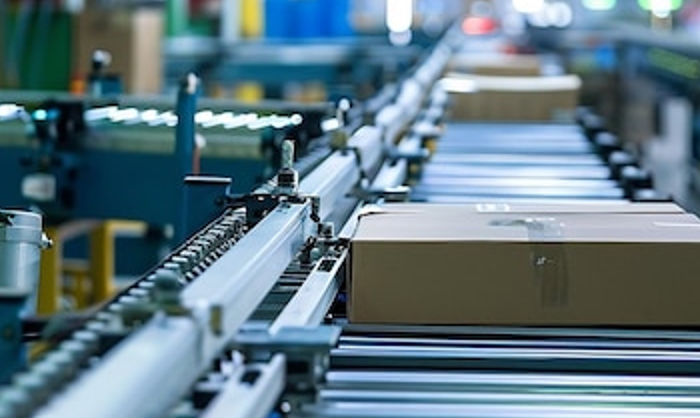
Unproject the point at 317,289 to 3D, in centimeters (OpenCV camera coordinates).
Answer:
(-4, 11, 231)

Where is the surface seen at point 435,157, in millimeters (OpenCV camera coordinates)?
(222, -136, 4486)

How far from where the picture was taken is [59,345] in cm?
179

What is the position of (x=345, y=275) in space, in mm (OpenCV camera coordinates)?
(-7, 97, 2532)

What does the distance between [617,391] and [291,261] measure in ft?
1.91

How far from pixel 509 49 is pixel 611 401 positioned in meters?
11.7

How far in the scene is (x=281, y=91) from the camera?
517 inches

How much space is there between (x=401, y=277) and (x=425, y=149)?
2.08m

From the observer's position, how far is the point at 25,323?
1.82 metres

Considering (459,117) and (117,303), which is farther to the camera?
(459,117)

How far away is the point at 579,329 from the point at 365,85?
7.03 m

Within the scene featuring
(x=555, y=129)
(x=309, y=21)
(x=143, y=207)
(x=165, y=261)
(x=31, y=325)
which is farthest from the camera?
(x=309, y=21)

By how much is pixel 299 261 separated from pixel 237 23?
13.9 metres

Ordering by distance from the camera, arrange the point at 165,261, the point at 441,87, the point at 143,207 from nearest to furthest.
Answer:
the point at 165,261
the point at 143,207
the point at 441,87

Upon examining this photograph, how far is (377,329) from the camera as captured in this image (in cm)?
244

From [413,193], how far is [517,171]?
59 centimetres

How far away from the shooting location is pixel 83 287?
660 centimetres

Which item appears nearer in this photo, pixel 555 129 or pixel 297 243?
pixel 297 243

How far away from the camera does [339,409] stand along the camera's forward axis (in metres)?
2.00

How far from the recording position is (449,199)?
11.4 ft

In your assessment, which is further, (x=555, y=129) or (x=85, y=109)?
(x=555, y=129)

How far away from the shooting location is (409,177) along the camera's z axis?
3873mm

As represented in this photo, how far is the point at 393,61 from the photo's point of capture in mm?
9715
